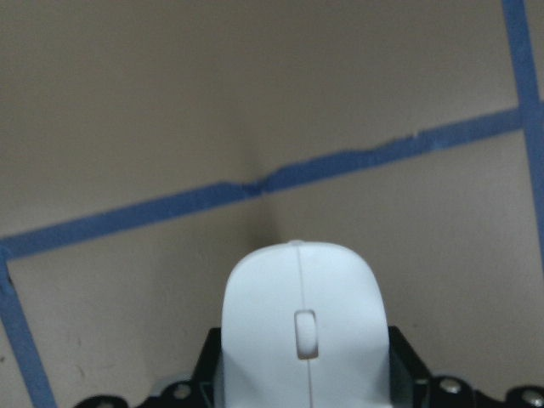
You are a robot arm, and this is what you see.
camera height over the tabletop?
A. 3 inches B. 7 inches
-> B.
